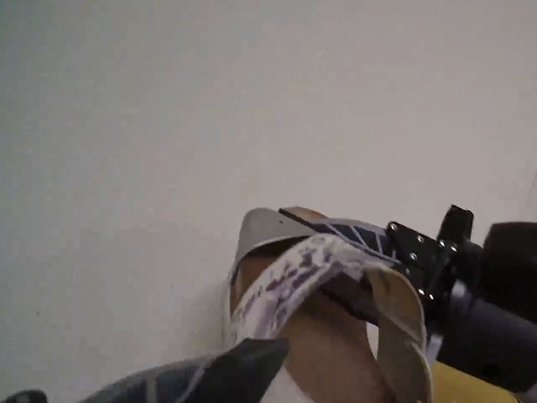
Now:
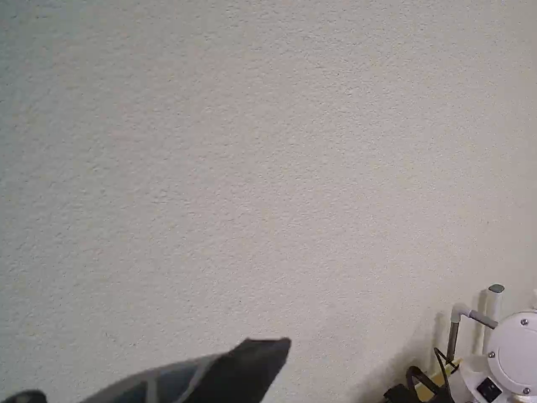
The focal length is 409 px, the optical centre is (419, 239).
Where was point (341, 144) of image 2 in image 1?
[296, 106]
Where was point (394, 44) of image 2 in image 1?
out of view
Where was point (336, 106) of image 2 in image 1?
[289, 63]
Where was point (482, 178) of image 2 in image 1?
[457, 150]
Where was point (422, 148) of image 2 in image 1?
[389, 115]
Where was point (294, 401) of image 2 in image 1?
hidden
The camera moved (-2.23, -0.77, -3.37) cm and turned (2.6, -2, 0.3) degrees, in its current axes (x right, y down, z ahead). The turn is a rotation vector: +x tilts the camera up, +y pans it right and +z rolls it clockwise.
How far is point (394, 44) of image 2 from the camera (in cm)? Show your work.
In image 1: out of view, so can't triangulate
Depth by eye ≈ 42.3 cm
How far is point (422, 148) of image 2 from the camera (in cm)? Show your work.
In image 1: (389, 115)
Lens distortion: small
With the camera's turn undone = (389, 115) rotated by (-2.6, 2, -0.3) degrees = (403, 135)
Parallax in x = 403 - 422 = -19 px
Pixels from centre = 403 - 419 = -16 px
Depth = (focal length · move right - pixels from centre · move ahead) / parallax = (409 · (-2.23) - (-16) · (-3.37)) / (-19) = (-912.07 - 53.92) / (-19) = -965.99 / (-19) = 50.8 cm
